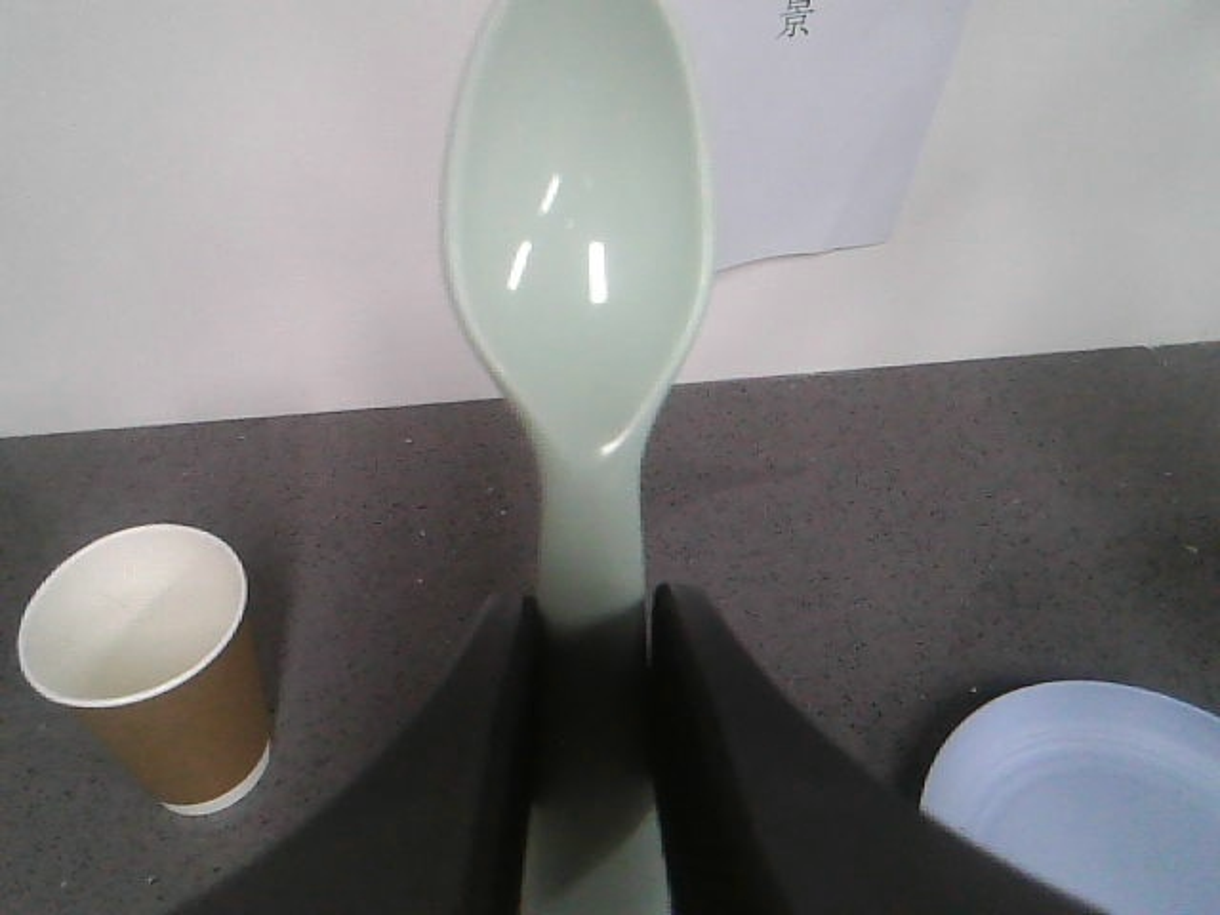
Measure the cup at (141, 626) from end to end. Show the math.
Actual size ≈ 13.3 cm
Edge pixels: (68, 560), (269, 741)
Size in pixels = √((269 - 68)² + (741 - 560)²) = 270 px
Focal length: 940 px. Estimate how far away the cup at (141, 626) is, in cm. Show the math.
Depth = focal length × actual size / size in pixels = 940 × 13.3 / 270 = 46.3 cm
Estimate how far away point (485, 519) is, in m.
0.601
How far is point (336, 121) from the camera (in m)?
0.536
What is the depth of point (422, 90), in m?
0.530
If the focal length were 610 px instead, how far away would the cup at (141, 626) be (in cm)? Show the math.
Depth = focal length × actual size / size in pixels = 610 × 13.3 / 270 = 30.0 cm
